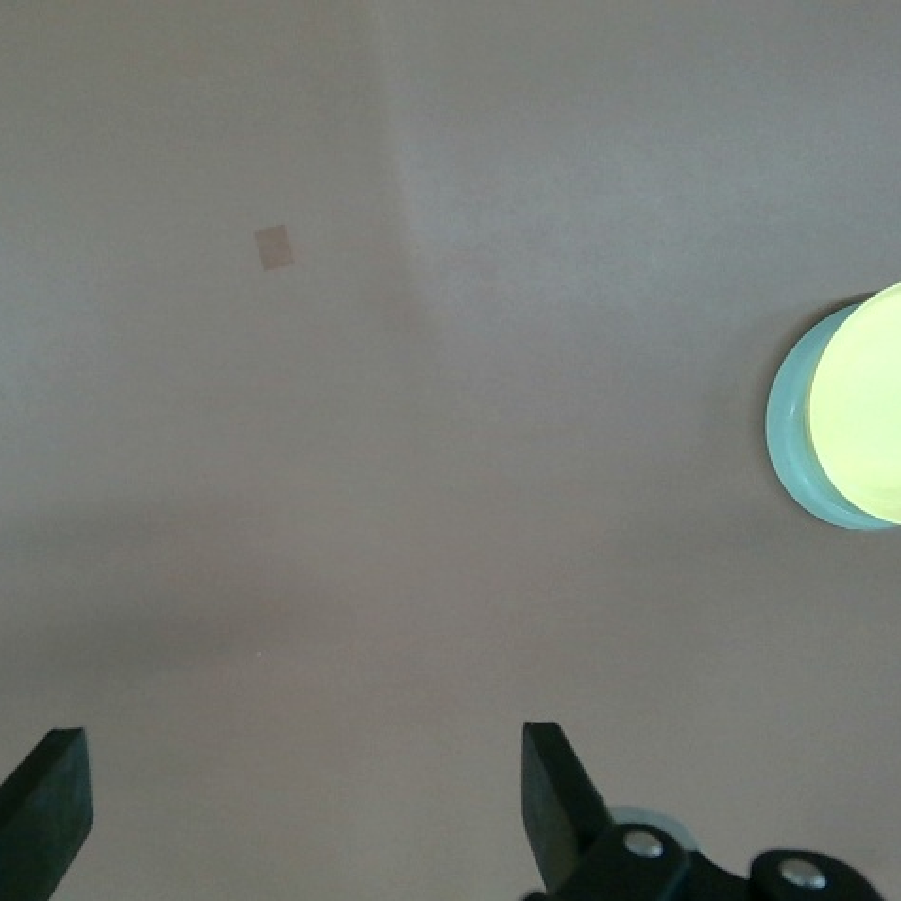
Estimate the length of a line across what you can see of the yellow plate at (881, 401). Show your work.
True size ≈ 16.7 cm
Edge pixels: (880, 293), (880, 516)
Apparent size = 516 - 293 = 223 px
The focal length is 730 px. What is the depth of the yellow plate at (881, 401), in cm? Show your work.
Depth = focal length · true size / apparent size = 730 · 16.7 / 223 = 54.7 cm
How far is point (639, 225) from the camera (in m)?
0.548
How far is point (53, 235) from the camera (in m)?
0.544
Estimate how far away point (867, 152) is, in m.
0.542
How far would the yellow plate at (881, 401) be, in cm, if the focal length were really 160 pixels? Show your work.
Depth = focal length · true size / apparent size = 160 · 16.7 / 223 = 12.0 cm
